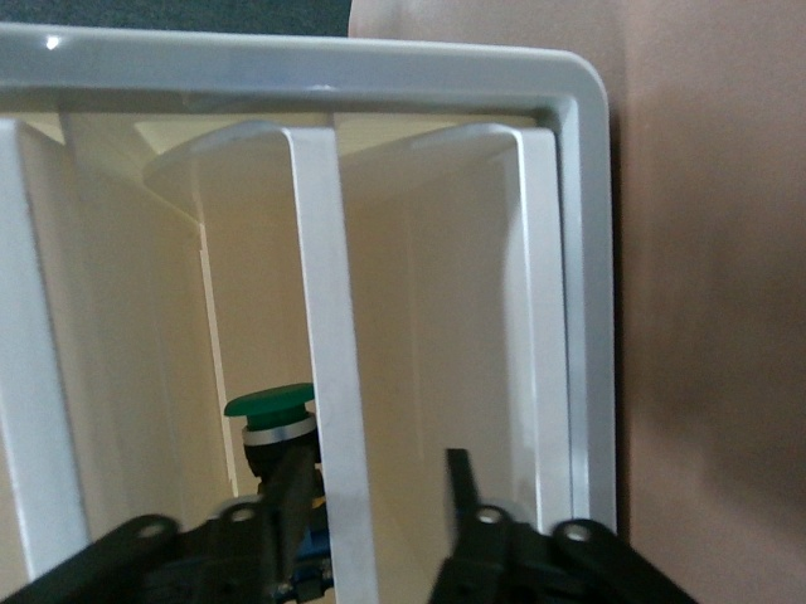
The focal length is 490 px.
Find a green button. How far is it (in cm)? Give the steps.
Pixel: (272, 408)
Edges: (267, 390), (274, 427)
Span in pixels = sqrt((274 - 267)^2 + (427 - 390)^2) = 38 px
Actual span: about 1.6 cm
Depth = focal length * actual span / span in pixels = 490 * 1.6 / 38 = 20.6 cm
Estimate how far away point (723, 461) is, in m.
0.121
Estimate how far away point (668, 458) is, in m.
0.139
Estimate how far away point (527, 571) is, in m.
0.104
